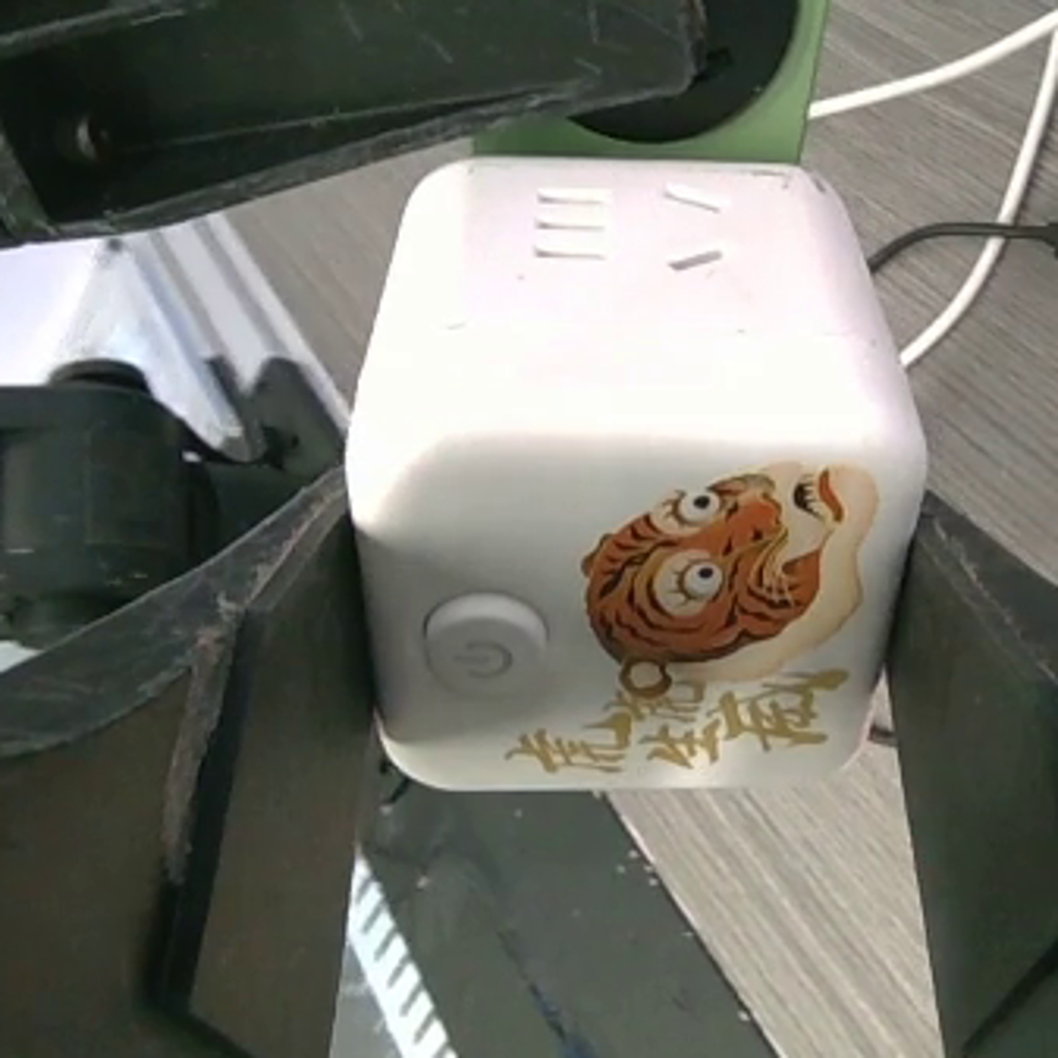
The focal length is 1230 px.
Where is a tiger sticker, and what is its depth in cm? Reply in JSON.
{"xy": [729, 582], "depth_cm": 12.3}
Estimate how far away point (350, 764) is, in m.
0.129
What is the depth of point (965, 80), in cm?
33.4
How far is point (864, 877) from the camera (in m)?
0.310
